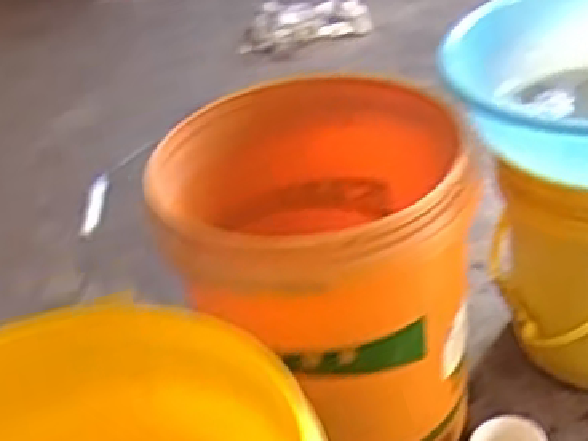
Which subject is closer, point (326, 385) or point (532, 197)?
point (326, 385)

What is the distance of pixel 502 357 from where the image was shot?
112.1 centimetres

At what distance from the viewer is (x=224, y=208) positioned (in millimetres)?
1026

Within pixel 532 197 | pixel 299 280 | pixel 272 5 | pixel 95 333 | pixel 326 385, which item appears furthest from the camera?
pixel 272 5

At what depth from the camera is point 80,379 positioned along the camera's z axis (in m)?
0.695

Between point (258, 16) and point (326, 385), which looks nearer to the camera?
point (326, 385)

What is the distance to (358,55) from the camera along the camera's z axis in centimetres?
187.2

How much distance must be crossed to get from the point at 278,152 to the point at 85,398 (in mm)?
393

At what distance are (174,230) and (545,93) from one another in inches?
18.56

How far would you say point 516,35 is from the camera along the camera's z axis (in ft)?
3.455

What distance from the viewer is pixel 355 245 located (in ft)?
2.597

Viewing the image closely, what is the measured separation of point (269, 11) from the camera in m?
1.901

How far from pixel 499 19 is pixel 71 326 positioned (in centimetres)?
57.9

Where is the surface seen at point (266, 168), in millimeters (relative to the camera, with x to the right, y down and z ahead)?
(-29, -54, 1031)

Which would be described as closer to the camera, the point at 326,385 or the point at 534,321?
the point at 326,385

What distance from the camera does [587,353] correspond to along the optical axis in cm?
100.5

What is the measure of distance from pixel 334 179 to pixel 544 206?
8.95 inches

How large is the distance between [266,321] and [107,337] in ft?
0.597

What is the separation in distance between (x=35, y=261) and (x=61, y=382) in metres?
0.734

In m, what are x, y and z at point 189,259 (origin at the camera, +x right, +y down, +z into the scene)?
(-0.082, 0.031, 0.785)

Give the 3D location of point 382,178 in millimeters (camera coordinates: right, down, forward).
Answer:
(99, -47, 1100)

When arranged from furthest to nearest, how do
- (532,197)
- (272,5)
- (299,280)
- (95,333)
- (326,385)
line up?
(272,5) → (532,197) → (326,385) → (299,280) → (95,333)

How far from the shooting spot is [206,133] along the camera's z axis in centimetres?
96.3
